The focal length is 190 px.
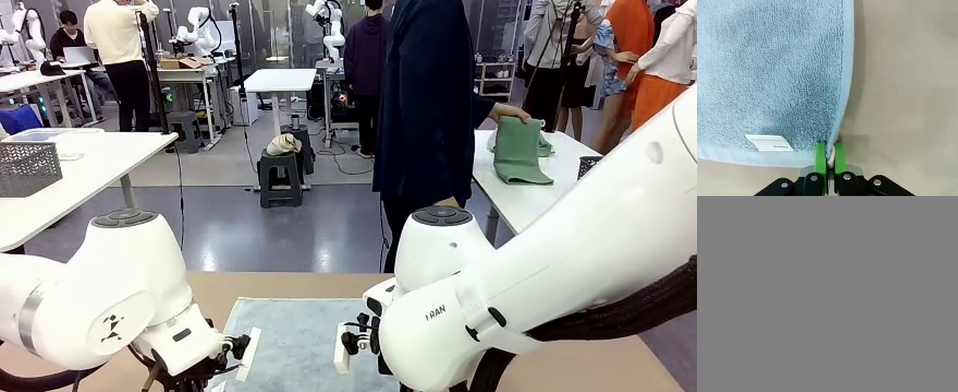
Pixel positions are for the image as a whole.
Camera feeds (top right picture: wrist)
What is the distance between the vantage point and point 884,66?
0.439ft

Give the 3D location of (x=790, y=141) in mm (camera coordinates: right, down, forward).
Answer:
(-31, 36, 155)

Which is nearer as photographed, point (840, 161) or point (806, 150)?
point (840, 161)

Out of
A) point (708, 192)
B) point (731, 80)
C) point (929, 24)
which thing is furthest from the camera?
point (708, 192)

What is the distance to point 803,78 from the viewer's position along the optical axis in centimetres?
14.0

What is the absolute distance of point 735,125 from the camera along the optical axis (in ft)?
0.507

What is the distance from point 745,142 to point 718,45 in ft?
0.292

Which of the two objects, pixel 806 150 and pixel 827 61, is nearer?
pixel 827 61

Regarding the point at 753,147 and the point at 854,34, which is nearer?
the point at 854,34

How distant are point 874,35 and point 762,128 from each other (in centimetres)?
11.7

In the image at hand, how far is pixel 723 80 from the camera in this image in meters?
0.143

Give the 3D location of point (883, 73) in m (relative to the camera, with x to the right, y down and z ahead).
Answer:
(0.042, -0.019, 0.135)

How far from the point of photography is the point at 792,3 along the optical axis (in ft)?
0.408

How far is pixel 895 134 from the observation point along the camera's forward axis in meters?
0.149

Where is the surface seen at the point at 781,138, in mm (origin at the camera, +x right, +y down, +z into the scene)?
(-40, 35, 155)

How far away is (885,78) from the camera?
13.7 centimetres

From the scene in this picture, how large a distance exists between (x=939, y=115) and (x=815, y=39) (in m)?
0.120

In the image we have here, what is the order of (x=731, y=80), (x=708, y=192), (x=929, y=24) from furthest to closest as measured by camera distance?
(x=708, y=192) > (x=731, y=80) > (x=929, y=24)

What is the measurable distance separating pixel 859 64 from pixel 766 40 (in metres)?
0.072

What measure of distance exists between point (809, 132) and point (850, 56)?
69 mm

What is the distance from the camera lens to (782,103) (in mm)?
146

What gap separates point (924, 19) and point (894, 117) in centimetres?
8.2

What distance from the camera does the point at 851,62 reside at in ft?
0.442
